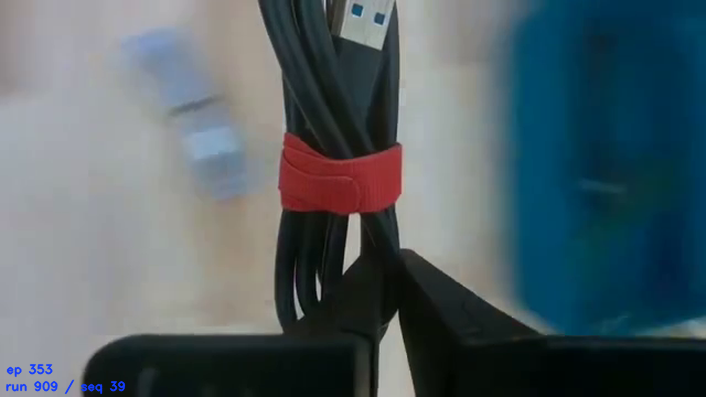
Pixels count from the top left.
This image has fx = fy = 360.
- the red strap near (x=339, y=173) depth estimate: 92 mm
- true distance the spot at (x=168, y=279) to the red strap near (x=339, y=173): 181 mm
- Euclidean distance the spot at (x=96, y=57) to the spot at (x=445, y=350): 249 mm
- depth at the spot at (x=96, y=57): 208 mm
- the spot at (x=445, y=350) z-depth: 63 mm
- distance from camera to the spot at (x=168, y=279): 222 mm
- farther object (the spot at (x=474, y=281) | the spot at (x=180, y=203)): the spot at (x=474, y=281)
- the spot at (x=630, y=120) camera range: 316 mm
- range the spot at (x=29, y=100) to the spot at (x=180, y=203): 97 mm
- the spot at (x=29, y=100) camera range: 200 mm
